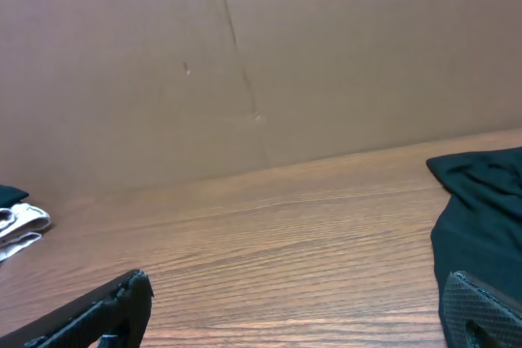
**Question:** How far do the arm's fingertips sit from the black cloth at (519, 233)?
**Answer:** approximately 34.1 cm

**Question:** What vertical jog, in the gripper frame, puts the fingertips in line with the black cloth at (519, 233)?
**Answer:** down by 12.8 cm

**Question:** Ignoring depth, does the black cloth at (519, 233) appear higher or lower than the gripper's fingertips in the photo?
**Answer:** higher

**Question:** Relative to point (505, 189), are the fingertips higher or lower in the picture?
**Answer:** lower

